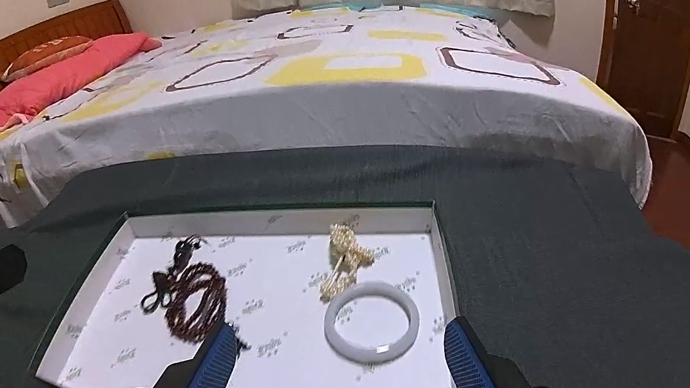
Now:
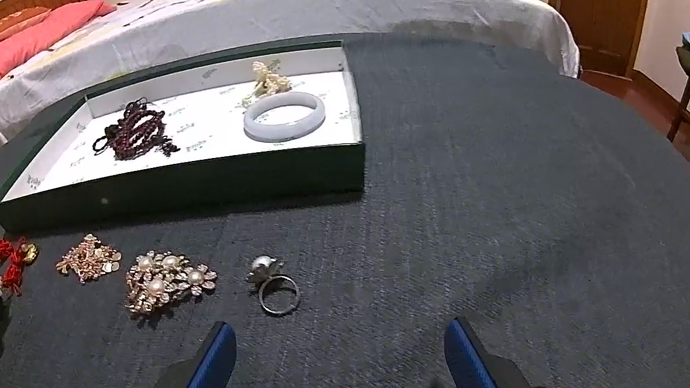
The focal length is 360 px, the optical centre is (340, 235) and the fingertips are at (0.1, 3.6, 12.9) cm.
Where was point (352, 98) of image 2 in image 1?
[446, 293]
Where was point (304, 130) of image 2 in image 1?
[397, 352]
